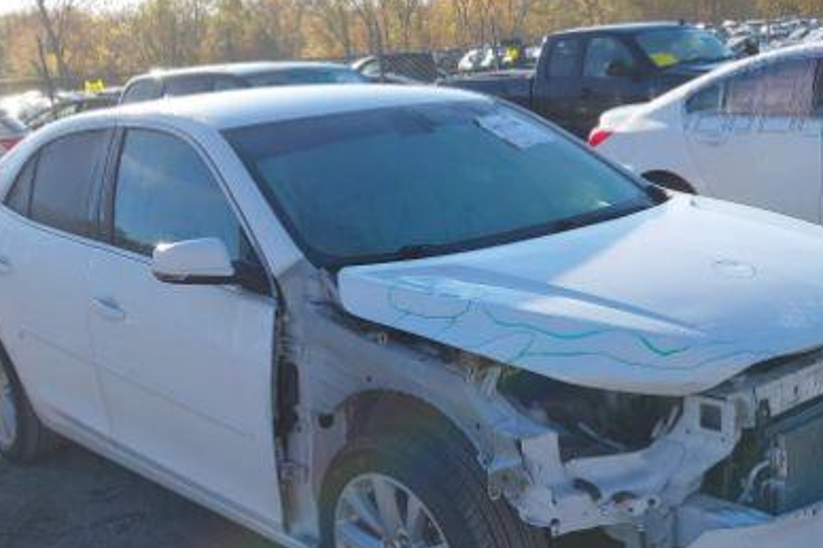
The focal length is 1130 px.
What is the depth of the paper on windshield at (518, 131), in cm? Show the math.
Edge pixels: (483, 115), (544, 144)
Actual size ≈ 26.9 cm
Size in pixels = √((544 − 483)² + (144 − 115)²) = 68 px
Depth = focal length × actual size ÷ size in pixels = 1130 × 26.9 ÷ 68 = 447.0 cm
